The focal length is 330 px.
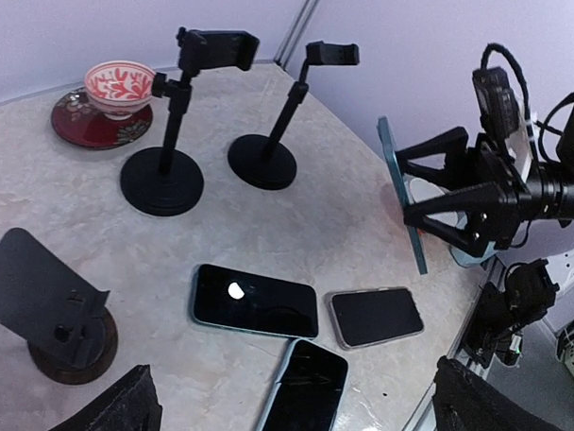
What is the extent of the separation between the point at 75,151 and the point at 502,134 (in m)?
0.487

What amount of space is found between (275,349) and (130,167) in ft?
0.939

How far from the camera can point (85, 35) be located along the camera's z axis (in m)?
0.437

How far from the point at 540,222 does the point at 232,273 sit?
2.099ft

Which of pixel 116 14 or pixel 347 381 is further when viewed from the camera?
pixel 116 14

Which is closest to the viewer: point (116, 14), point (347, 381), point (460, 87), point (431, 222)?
point (431, 222)

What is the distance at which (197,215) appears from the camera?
413mm

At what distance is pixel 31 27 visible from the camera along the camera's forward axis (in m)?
0.351

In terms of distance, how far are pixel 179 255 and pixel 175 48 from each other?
465 millimetres

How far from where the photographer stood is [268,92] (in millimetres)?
683

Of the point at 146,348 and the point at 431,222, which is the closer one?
the point at 431,222

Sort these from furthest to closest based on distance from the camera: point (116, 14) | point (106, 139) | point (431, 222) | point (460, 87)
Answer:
point (460, 87)
point (116, 14)
point (106, 139)
point (431, 222)

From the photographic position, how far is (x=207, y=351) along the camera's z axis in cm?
31.1

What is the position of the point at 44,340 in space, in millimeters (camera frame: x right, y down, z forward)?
(-173, 88, 183)

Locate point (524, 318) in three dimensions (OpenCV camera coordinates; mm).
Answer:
(370, 159, 411)

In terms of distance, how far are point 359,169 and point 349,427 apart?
45.8 centimetres

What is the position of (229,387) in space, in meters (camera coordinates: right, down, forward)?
(-0.057, 0.168, 0.296)

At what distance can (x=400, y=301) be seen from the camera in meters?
0.445

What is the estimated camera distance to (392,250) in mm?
522

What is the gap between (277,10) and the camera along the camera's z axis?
2.301 ft

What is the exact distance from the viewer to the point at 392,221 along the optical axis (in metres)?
0.569

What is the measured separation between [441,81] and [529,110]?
0.487 m

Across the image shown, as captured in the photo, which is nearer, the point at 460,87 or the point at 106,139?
the point at 106,139
